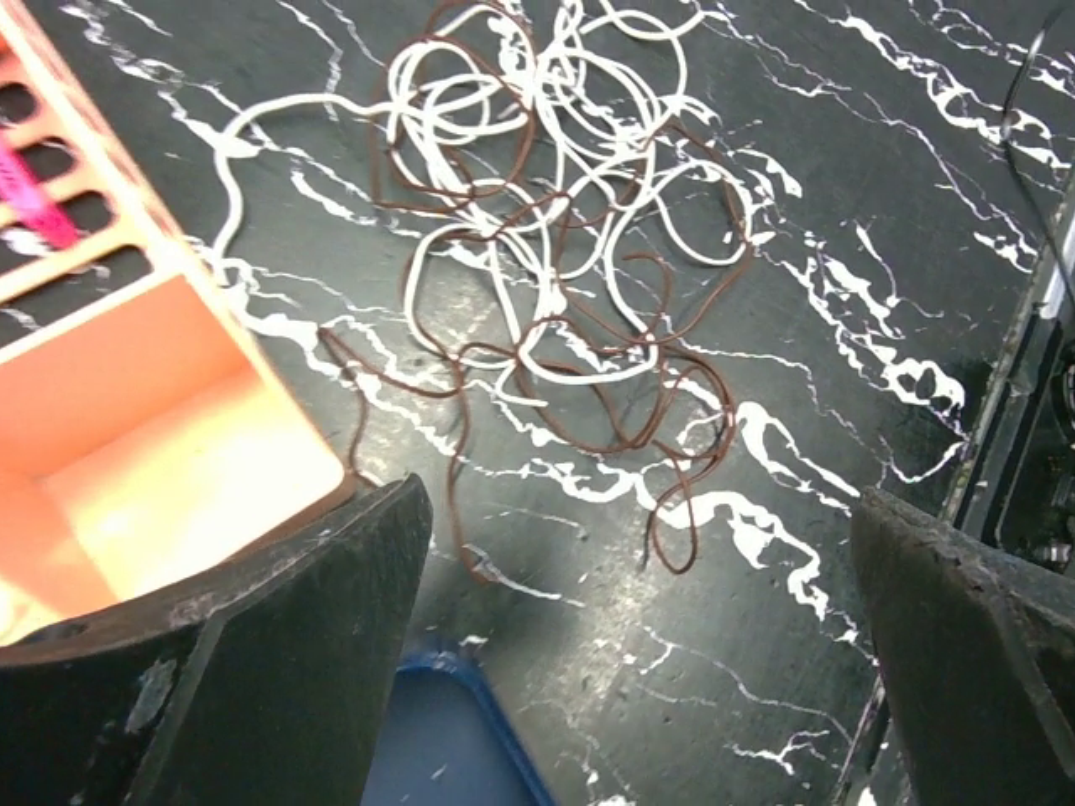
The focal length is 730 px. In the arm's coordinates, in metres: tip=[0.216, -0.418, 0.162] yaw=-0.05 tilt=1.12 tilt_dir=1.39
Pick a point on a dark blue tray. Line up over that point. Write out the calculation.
Dark blue tray: pixel (447, 759)
Spot straight below the gripper: (538, 533)
Offset right in the image ≈ -0.030 m
Offset up in the image ≈ -0.080 m
Image right, in the arm's axes = (cos(yaw), sin(yaw)) = (cos(-0.05), sin(-0.05)) = (0.999, -0.050)
Image up, in the arm's axes = (-sin(yaw), cos(yaw)) = (0.050, 0.999)
Move = offset right × image right + offset up × image up = -0.030 × (0.999, -0.050) + (-0.080) × (0.050, 0.999) = (-0.034, -0.078) m
New position = tip + move = (0.216, -0.418) + (-0.034, -0.078) = (0.182, -0.496) m
Length of the move = √((-0.034)² + (-0.078)²) = 0.085 m
Already lined up (within 0.02 m)? 0.085 ≥ 0.02, so no
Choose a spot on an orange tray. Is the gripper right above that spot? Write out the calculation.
Orange tray: pixel (141, 454)
Spot straight below the gripper: (538, 533)
Offset right in the image ≈ -0.138 m
Offset up in the image ≈ 0.023 m
Image right, in the arm's axes = (cos(yaw), sin(yaw)) = (cos(-0.05), sin(-0.05)) = (0.999, -0.050)
Image up, in the arm's axes = (-sin(yaw), cos(yaw)) = (0.050, 0.999)
Move = offset right × image right + offset up × image up = -0.138 × (0.999, -0.050) + 0.023 × (0.050, 0.999) = (-0.137, 0.030) m
New position = tip + move = (0.216, -0.418) + (-0.137, 0.030) = (0.079, -0.388) m
Length of the move = √((-0.137)² + 0.030²) = 0.140 m
Lined up (within 0.02 m)? 0.140 ≥ 0.02, so no
